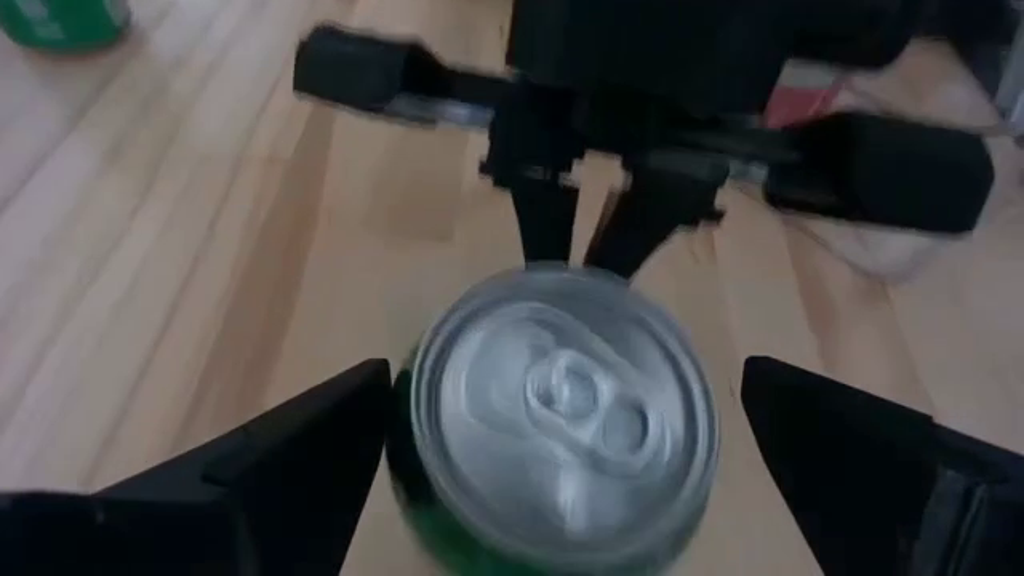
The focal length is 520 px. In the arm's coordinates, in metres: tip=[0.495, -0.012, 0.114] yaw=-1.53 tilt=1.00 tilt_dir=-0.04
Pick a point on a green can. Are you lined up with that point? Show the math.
Green can: at (101, 24)
Going straight down, the gripper lands at: (509, 513)
Error right in the image ≈ -0.242 m
Error up in the image ≈ 0.251 m
Image right, in the arm's axes = (cos(yaw), sin(yaw)) = (cos(-1.53), sin(-1.53)) = (0.041, -0.999)
Image up, in the arm's axes = (-sin(yaw), cos(yaw)) = (0.999, 0.041)
Move = error right × image right + error up × image up = -0.242 × (0.041, -0.999) + 0.251 × (0.999, 0.041) = (0.241, 0.252) m
Target = tip + move = (0.495, -0.012) + (0.241, 0.252) = (0.736, 0.240) m
Distance to move = √(0.241² + 0.252²) = 0.349 m
Lined up (within 0.02 m)? 0.349 ≥ 0.02, so no
